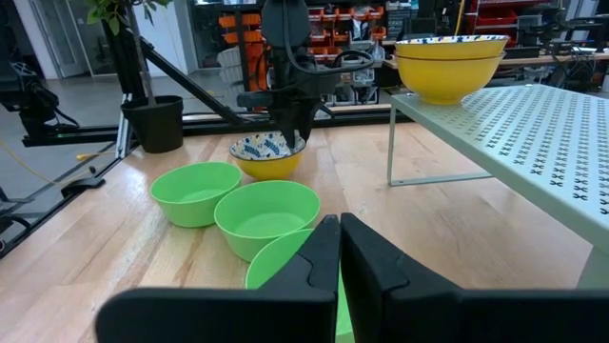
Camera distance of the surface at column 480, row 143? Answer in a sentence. The camera is 250 millimetres from the surface at column 480, row 143.
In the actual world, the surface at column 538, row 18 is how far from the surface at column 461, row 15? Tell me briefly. About 875 millimetres.
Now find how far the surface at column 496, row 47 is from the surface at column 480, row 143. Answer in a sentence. I get 124 millimetres.
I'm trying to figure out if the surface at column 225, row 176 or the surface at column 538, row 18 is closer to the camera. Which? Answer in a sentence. The surface at column 225, row 176 is the nearer one.
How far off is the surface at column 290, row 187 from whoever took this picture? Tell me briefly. About 393 millimetres.
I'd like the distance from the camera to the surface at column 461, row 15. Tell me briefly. Maybe 3525 millimetres.
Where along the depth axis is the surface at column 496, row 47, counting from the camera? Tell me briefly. About 304 millimetres.
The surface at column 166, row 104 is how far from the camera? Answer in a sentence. Its depth is about 617 millimetres.
